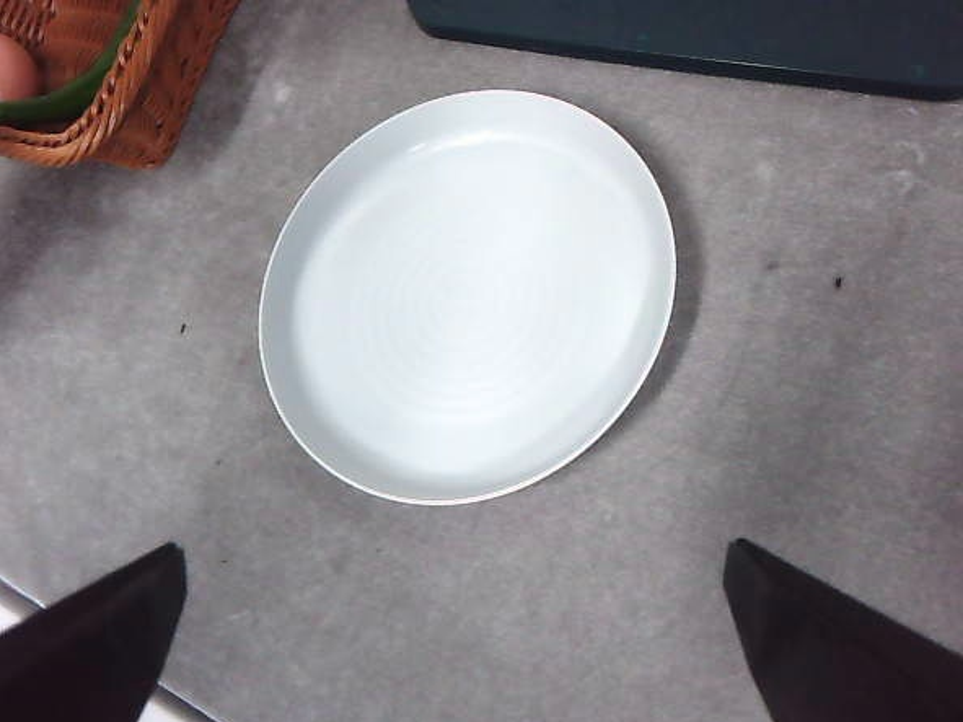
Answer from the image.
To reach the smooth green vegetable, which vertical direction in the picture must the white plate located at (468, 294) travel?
up
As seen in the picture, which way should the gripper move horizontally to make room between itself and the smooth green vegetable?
right
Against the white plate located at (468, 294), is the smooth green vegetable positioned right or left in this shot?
left
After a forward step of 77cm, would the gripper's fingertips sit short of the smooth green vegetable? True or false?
False.
